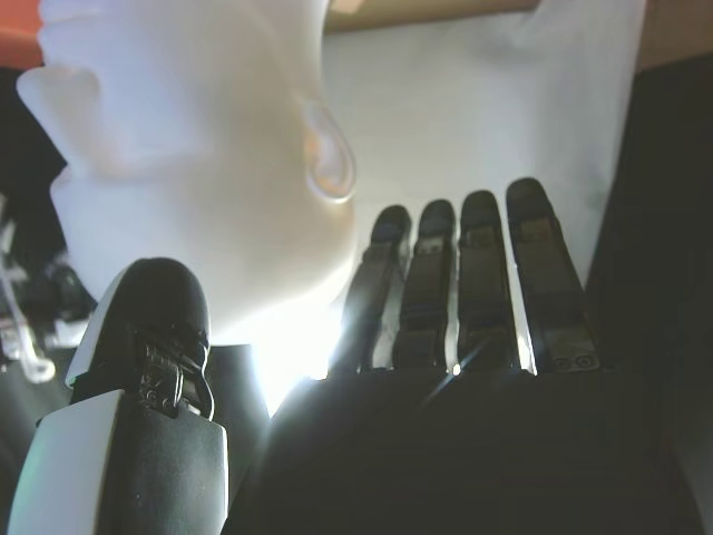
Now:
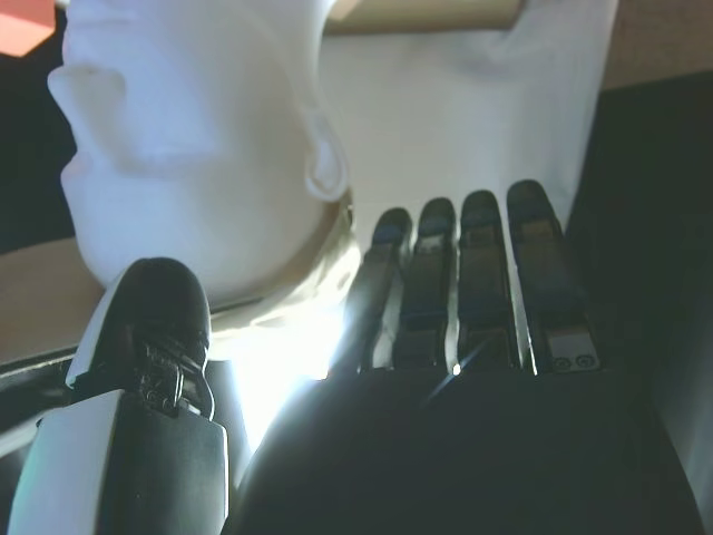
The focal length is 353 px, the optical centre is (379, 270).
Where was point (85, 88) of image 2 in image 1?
[61, 90]
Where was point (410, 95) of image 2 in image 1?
[428, 88]
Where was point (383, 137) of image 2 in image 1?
[401, 134]
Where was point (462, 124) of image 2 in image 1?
[484, 115]
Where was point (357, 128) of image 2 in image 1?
[373, 126]
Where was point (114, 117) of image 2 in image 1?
[93, 120]
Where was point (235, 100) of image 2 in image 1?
[223, 95]
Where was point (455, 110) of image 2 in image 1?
[475, 102]
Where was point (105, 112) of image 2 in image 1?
[84, 114]
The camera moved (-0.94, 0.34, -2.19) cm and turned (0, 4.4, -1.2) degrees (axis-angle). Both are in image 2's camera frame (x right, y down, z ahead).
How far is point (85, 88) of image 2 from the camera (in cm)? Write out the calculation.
Same point in image 1: (61, 90)
Lens distortion: too large to triangulate
Depth ~ 15.1 cm
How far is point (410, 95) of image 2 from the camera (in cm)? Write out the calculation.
Same point in image 1: (428, 88)
Lens distortion: small
With the camera's turn undone = (428, 88) rotated by (0, -4.4, 1.2) degrees = (404, 90)
Parallax in x = 404 - 410 = -6 px, too small to triangulate
Depth ~ 50.8 cm
